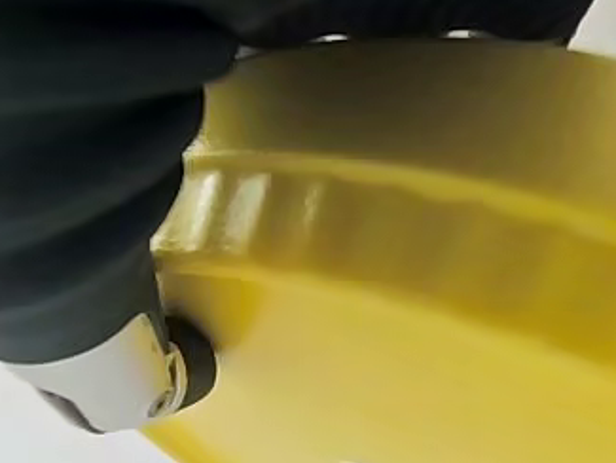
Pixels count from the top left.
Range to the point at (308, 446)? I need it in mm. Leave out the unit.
155
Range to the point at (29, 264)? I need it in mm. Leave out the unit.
63
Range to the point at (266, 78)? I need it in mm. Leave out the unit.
90
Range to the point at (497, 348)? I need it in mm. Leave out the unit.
75
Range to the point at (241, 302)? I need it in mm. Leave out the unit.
108
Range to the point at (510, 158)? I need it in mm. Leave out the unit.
70
